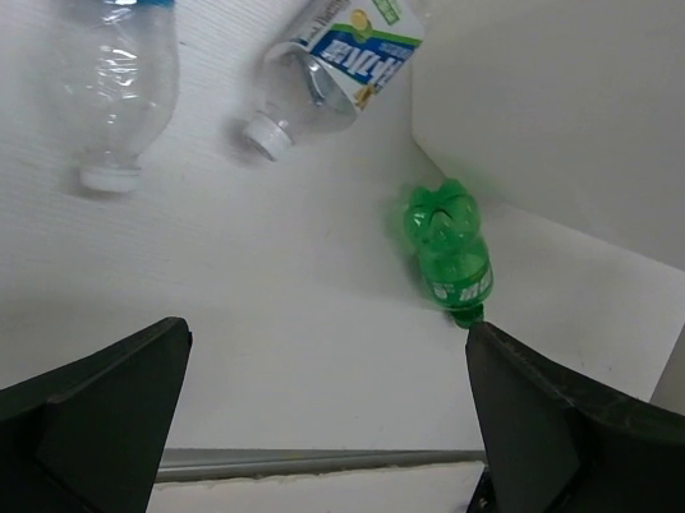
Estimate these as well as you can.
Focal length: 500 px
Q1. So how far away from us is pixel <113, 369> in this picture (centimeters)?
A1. About 10.2 cm from the camera.

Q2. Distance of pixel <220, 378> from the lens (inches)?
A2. The depth is 15.8 in.

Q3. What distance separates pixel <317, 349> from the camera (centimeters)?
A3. Maybe 44.0 cm.

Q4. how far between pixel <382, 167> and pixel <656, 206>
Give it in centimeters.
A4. Roughly 21.7 cm in a straight line.

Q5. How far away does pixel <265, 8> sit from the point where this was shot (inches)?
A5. Maybe 13.4 in.

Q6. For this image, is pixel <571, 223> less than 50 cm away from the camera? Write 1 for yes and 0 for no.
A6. 1

